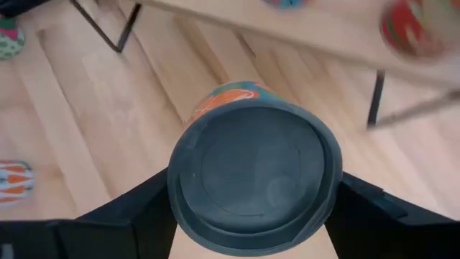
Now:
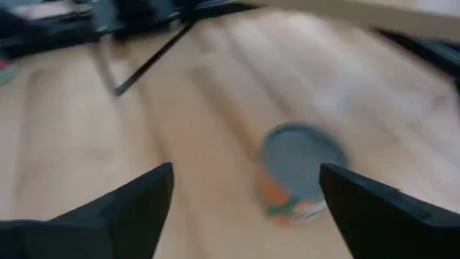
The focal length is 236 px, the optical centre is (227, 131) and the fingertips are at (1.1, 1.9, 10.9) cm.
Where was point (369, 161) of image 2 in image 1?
[301, 89]
